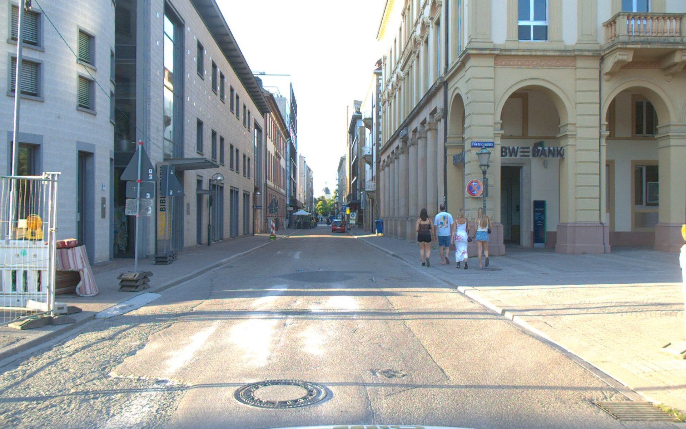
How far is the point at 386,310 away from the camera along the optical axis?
30.1ft

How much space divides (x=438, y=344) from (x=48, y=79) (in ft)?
41.9

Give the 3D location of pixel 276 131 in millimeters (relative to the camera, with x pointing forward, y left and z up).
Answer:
(71943, 9057, 9418)

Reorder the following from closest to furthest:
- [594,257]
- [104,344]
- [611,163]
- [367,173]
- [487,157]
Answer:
1. [104,344]
2. [594,257]
3. [487,157]
4. [611,163]
5. [367,173]

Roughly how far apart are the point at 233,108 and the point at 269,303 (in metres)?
30.7

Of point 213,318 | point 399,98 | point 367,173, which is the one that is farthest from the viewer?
point 367,173

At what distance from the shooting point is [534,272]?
15064 mm

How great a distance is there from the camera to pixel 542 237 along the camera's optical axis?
24932mm

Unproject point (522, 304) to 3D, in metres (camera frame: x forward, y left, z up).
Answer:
(9.53, -2.87, -1.47)

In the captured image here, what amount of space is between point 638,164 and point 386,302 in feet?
65.9

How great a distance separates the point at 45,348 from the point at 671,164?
70.2ft

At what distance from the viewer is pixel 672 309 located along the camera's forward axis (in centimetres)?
850

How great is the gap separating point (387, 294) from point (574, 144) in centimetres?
1311

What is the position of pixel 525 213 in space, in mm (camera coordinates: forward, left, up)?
(25194, -7702, -85)

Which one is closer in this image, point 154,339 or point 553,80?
point 154,339

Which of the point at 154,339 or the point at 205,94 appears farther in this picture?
the point at 205,94

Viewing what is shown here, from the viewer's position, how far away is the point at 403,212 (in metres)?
38.9

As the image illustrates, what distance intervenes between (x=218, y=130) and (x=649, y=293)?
88.1 ft

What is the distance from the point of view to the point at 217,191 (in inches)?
1291

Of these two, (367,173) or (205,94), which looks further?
(367,173)

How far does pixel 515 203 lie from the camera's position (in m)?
29.5

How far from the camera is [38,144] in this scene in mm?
14484

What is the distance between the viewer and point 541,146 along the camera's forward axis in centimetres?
2429
